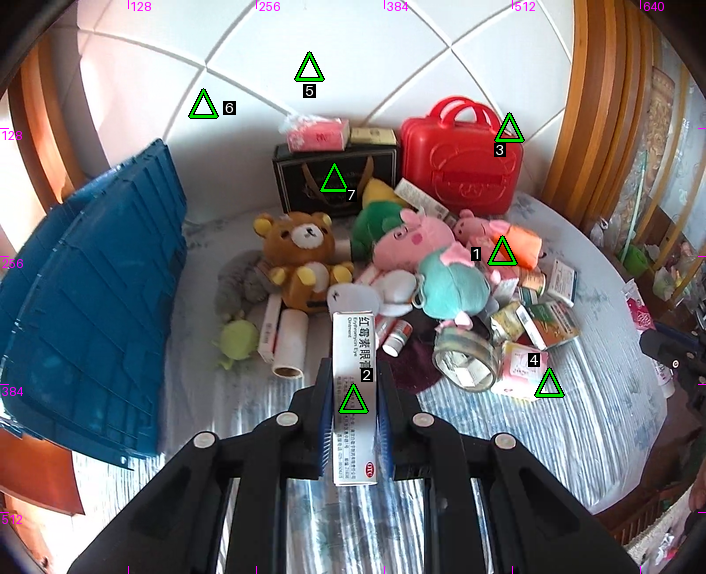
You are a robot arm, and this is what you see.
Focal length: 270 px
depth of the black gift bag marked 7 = 0.55m
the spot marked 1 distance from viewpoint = 0.46m
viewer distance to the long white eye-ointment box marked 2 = 0.10m
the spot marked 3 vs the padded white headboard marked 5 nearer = the padded white headboard marked 5
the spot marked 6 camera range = 0.45m
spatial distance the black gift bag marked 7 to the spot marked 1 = 0.38m
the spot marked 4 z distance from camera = 0.35m
